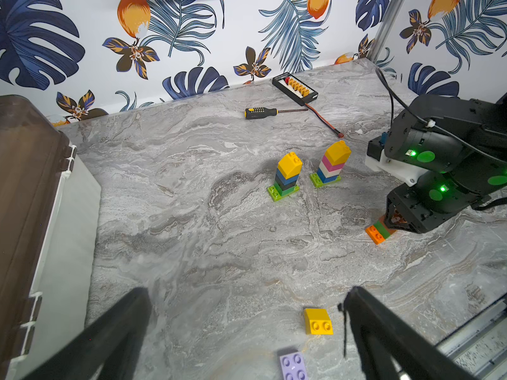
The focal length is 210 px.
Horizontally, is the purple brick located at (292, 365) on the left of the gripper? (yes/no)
no

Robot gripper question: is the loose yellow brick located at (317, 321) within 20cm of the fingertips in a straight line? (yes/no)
no

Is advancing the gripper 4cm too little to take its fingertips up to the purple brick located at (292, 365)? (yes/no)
yes

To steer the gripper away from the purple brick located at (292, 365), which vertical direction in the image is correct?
up

